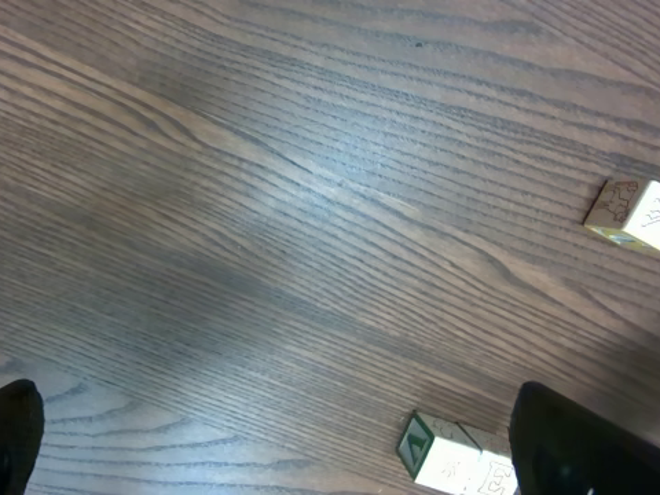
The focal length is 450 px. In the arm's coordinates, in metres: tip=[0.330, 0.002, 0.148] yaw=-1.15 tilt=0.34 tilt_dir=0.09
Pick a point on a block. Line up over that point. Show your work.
Block: pixel (640, 211)
Going straight down, the gripper lands at: (237, 270)
Gap right in the picture ≈ 0.212 m
Gap up in the picture ≈ 0.036 m
Picture right, in the arm's axes = (cos(yaw), sin(yaw)) = (cos(-1.15), sin(-1.15)) = (0.408, -0.913)
Picture up, in the arm's axes = (-sin(yaw), cos(yaw)) = (0.913, 0.408)
Move = gap right · picture right + gap up · picture up = 0.212 · (0.408, -0.913) + 0.036 · (0.913, 0.408) = (0.119, -0.179) m
Goal = tip + move = (0.330, 0.002) + (0.119, -0.179) = (0.449, -0.177) m
Length of the move = √(0.119² + (-0.179)²) = 0.215 m
Lined up before moving (within 0.02 m)? 0.215 ≥ 0.02, so no
